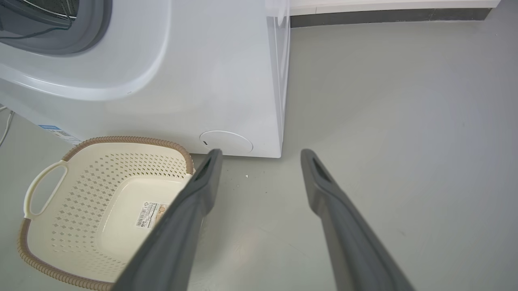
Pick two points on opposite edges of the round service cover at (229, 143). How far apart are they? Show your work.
Actual span ~ 11.3 cm
Endpoints: (199, 137), (252, 148)
Span in the image = sqrt((252 - 199)**2 + (148 - 137)**2) = 54 px
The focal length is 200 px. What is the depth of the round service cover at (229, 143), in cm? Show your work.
Depth = focal length * actual span / span in the image = 200 * 11.3 / 54 = 41.9 cm
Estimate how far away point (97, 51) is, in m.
0.274
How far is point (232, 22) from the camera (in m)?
0.196
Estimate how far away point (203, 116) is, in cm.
34.3
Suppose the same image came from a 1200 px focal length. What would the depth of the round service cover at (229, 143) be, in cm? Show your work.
Depth = focal length * actual span / span in the image = 1200 * 11.3 / 54 = 251.1 cm
